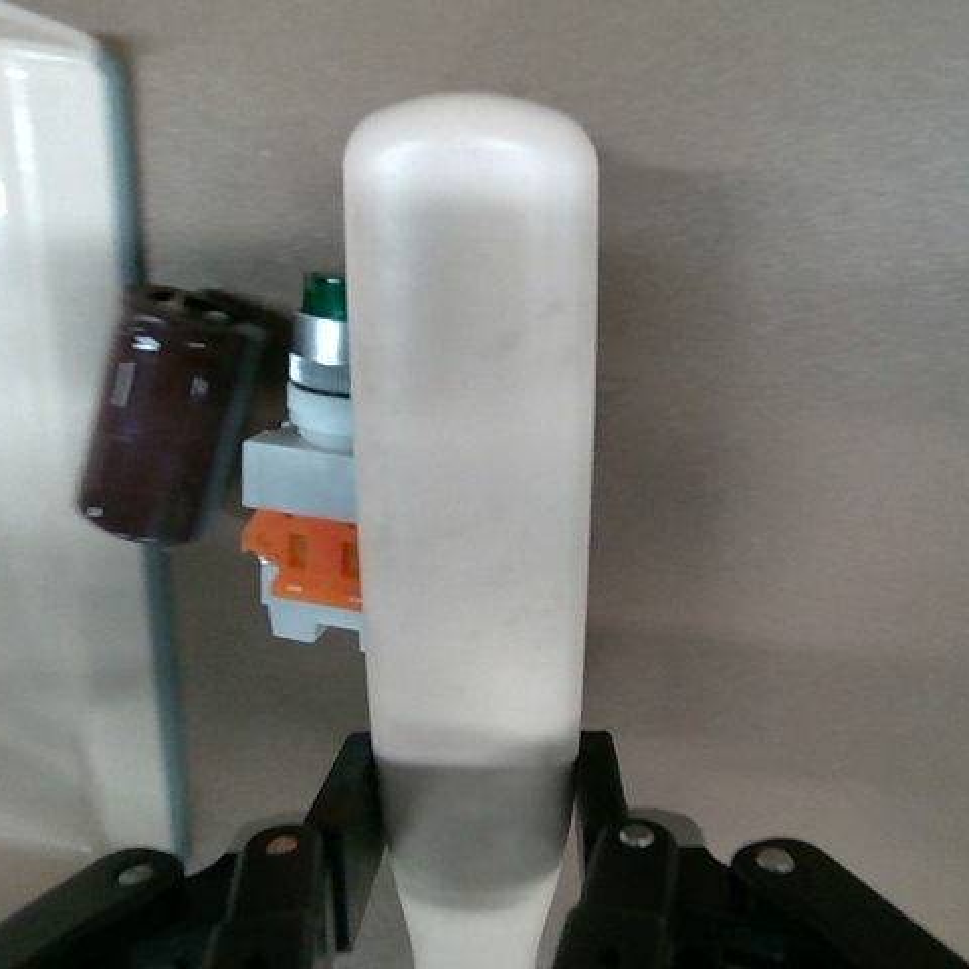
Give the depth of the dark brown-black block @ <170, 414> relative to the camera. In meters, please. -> Roughly 0.154 m
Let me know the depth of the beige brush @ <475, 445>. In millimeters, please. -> Roughly 120 mm
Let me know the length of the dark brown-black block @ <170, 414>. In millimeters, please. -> Roughly 53 mm
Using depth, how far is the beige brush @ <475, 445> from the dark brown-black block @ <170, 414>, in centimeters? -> Roughly 7.2 cm
